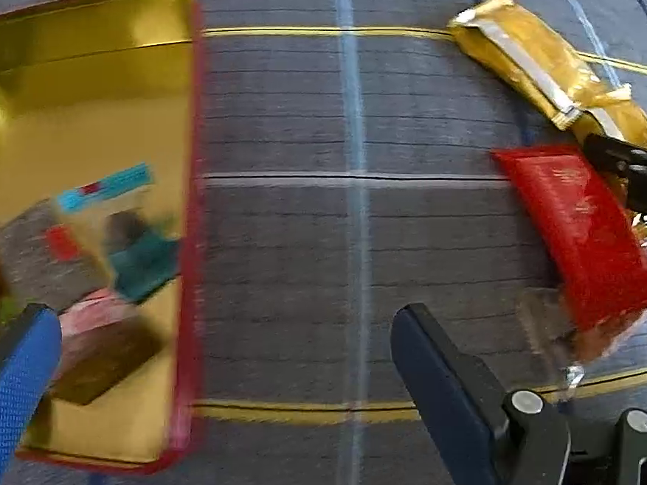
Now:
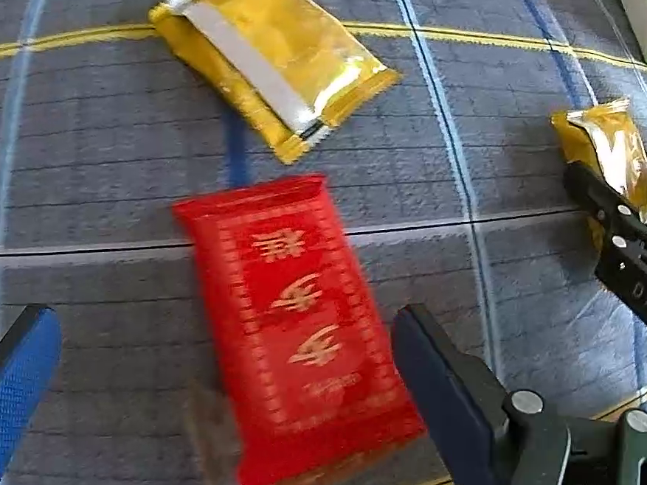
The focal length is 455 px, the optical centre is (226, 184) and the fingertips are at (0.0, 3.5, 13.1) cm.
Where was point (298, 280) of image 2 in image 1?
[588, 202]
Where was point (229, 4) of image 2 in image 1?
[503, 23]
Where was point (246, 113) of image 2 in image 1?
[530, 96]
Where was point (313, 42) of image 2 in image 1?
[559, 56]
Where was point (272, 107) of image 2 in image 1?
[545, 94]
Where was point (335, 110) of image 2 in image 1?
[579, 101]
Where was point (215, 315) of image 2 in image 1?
[545, 219]
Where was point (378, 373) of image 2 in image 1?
out of view
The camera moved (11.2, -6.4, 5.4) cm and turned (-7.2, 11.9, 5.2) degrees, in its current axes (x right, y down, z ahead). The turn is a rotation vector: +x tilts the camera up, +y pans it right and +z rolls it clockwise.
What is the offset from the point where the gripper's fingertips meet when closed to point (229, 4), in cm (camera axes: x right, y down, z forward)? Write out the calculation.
In image 1: (503, 23)
Lens distortion: too large to triangulate
Depth by eye ≈ 19.7 cm
Right of the camera ≈ 0.1 cm
Down from the camera ≈ -8.3 cm
Offset = (right, down, depth) - fingertips = (0.1, -8.3, 19.7) - (0.0, 3.5, 13.1) = (0.1, -11.8, 6.6) cm
Between the fingers? no
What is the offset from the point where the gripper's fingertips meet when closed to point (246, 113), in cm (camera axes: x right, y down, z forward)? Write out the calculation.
In image 1: (530, 96)
Lens distortion: too large to triangulate
Depth by eye ≈ 18.1 cm
Right of the camera = (x - centre x) * depth / focal length = (246 - 226) * 18.1 / 455 = 0.8 cm
Down from the camera = (y - centre y) * depth / focal length = (113 - 184) * 18.1 / 455 = -2.8 cm
Offset = (right, down, depth) - fingertips = (0.8, -2.8, 18.1) - (0.0, 3.5, 13.1) = (0.8, -6.3, 5.0) cm
Between the fingers? no
